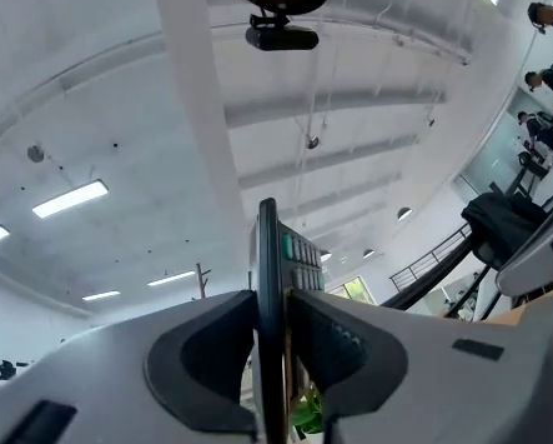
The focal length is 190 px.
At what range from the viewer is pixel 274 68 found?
2003 mm

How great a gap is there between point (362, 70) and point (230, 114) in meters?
2.302

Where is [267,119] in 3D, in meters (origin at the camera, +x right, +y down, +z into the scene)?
(-0.119, -1.455, 2.448)

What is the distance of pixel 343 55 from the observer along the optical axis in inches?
81.85

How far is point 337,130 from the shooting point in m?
3.418

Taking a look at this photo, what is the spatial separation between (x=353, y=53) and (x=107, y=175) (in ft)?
13.921

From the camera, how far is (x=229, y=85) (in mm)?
2014

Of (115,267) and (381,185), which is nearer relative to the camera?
(115,267)

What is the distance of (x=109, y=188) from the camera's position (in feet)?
8.093

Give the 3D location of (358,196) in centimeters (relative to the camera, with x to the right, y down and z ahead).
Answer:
(262.4, -76.0, 571.6)

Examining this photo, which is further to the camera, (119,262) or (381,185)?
(381,185)

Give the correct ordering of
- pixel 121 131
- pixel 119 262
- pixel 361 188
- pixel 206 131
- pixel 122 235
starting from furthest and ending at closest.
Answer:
pixel 361 188
pixel 119 262
pixel 122 235
pixel 121 131
pixel 206 131

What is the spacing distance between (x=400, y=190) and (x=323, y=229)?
3.145m

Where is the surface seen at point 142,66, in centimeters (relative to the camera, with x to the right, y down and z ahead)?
(-148.1, -167.6, 139.9)

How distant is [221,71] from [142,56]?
93.5 centimetres

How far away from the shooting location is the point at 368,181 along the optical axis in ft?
18.380

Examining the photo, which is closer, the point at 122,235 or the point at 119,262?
the point at 122,235

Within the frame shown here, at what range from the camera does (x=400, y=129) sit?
4.097 m

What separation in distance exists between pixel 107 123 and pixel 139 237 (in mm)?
2730

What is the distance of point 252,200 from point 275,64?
2.775m

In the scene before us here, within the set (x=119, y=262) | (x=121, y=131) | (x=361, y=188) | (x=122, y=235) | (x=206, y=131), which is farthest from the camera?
(x=361, y=188)

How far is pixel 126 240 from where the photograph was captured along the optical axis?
11.930 ft

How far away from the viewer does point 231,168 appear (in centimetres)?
129.8
